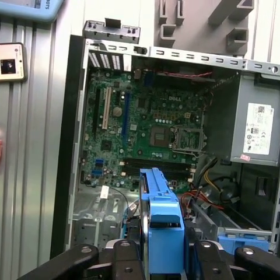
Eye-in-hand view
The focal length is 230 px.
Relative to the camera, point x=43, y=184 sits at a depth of 50.5 cm.
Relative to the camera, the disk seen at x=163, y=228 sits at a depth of 13.4 cm.
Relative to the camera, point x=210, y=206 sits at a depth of 47.5 cm.
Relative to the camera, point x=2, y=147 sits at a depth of 49.1 cm.
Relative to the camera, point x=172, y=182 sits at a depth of 48.9 cm.
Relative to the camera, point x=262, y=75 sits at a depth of 34.1 cm.
